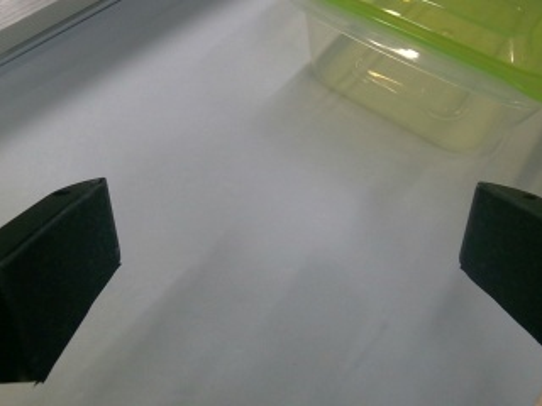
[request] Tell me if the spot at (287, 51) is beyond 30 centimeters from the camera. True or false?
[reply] false
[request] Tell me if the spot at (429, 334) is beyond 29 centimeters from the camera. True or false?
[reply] false
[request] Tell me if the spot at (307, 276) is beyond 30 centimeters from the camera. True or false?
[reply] false
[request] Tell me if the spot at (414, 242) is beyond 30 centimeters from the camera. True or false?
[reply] false
